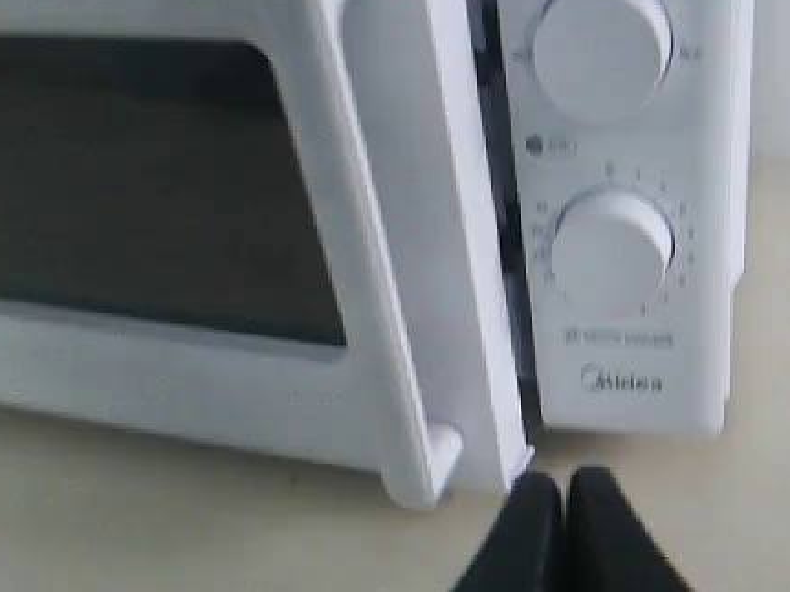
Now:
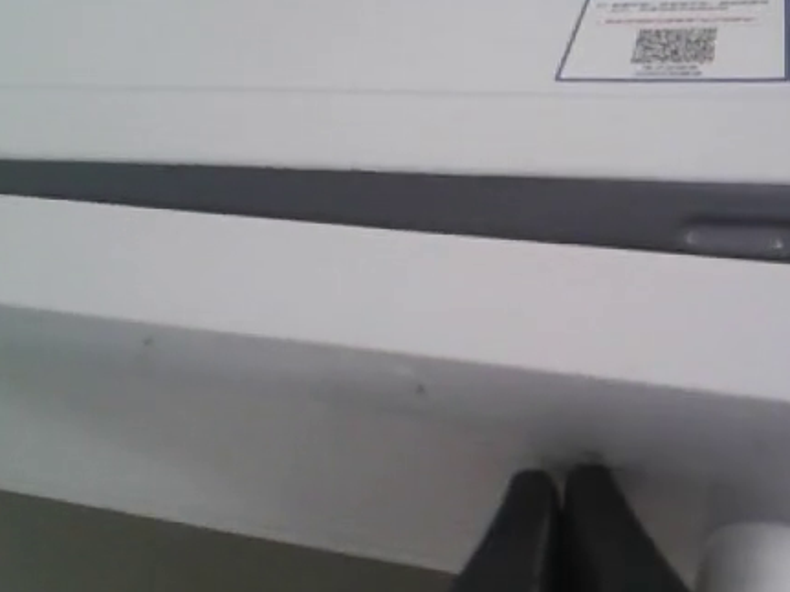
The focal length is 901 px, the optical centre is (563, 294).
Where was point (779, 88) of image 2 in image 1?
out of view
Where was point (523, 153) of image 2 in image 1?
out of view
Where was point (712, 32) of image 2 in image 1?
out of view
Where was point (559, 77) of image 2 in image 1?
out of view
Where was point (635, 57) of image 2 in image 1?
out of view
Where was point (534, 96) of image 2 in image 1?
out of view
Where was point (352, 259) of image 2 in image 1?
out of view
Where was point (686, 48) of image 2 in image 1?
out of view
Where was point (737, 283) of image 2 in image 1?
out of view
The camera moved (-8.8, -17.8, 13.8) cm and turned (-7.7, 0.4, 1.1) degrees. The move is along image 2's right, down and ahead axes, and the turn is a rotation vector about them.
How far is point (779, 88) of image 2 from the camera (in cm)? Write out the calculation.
Same point in image 1: out of view, so can't triangulate
Estimated depth ≈ 16.6 cm
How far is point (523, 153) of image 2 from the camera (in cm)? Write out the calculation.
Same point in image 1: out of view, so can't triangulate
Estimated depth ≈ 15.8 cm
